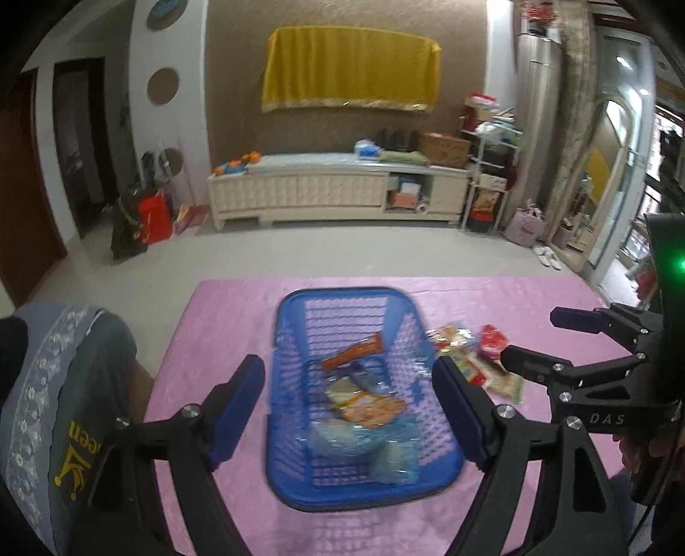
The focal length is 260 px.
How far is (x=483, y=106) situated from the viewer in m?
1.32

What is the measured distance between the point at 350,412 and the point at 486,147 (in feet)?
5.75

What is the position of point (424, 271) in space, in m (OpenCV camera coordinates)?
(0.398, -0.082, 1.315)

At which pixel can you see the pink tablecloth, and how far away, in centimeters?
[222, 312], 45.6 centimeters

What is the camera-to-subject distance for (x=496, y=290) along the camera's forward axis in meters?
0.55

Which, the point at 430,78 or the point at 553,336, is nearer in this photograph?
the point at 553,336

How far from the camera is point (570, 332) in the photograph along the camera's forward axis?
1.451ft

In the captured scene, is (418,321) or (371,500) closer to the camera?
(371,500)

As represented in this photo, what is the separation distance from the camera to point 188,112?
1.25 meters

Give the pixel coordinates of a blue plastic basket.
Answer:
(300, 482)

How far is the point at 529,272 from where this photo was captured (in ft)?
4.55

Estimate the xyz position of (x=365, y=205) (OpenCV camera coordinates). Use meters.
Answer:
(0.116, -0.515, 1.588)

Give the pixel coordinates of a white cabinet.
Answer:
(334, 191)

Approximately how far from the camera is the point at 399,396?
32.1 cm

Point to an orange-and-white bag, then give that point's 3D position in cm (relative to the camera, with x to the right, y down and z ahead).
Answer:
[372, 408], at (2.9, 13.5, 27.0)

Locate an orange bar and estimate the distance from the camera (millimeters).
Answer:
(352, 350), 362 millimeters

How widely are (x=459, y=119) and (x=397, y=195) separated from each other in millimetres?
833

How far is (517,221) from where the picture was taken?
1.54 meters

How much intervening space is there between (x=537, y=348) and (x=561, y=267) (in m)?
1.59

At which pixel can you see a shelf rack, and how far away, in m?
(472, 196), 1.560 m

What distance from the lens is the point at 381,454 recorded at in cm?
23.4

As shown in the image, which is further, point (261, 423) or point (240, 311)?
point (240, 311)

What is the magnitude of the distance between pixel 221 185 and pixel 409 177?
118.0cm
